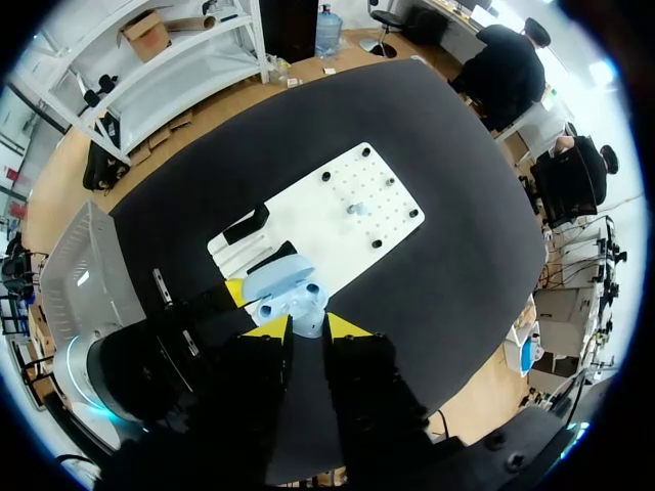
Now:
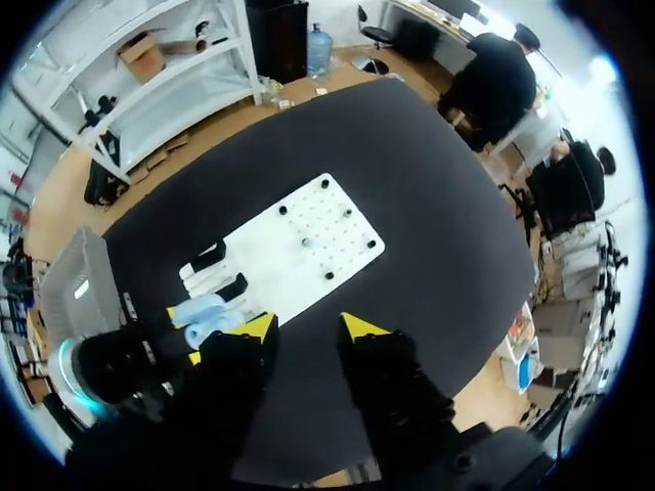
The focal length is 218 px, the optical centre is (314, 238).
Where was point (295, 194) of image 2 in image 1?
[336, 161]
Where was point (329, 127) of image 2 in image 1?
[362, 99]
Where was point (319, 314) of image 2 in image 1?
[368, 284]
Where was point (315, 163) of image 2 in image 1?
[351, 132]
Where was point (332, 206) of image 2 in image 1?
[374, 174]
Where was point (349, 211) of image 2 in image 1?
[392, 179]
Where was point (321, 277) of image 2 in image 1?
[368, 246]
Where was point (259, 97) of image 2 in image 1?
[266, 75]
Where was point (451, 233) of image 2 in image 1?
[479, 209]
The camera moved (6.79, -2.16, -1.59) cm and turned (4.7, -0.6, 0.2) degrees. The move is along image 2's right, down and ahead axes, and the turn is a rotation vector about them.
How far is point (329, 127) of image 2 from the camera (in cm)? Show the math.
Match in image 1: (362, 99)
Lens distortion: too large to triangulate
Depth ≈ 38.6 cm
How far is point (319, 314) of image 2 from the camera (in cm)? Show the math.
Match in image 1: (368, 284)
Lens distortion: small
Without the rotation = (368, 284) rotated by (-4.7, 0.6, -0.2) degrees = (372, 303)
Disparity in x = 372 − 319 = 53 px
Pixels from centre = 372 − 314 = 58 px
Depth = (focal length × move right − pixels from centre × move ahead) / disparity = (218 × 6.79 − 58 × (-1.59)) / 53 = (1480.22 − (-92.22)) / 53 = 1572.44 / 53 = 29.7 cm
